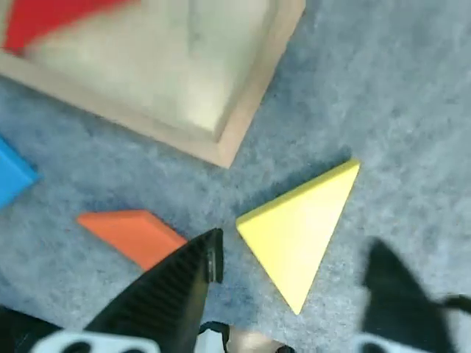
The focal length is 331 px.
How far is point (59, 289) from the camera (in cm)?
19.5
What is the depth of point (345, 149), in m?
0.16
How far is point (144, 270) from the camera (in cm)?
19.0
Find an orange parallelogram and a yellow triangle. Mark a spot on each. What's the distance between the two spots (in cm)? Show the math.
Orange parallelogram: at (132, 234), depth ≈ 17.1 cm
Yellow triangle: at (302, 225), depth ≈ 16.7 cm
Gap across the image ≈ 8.7 cm
Depth gap = 17.1 - 16.7 = 0.4 cm
Straight-line distance = √(gap across the image² + depth gap²) = √(8.7² + 0.4²) = 8.7 cm
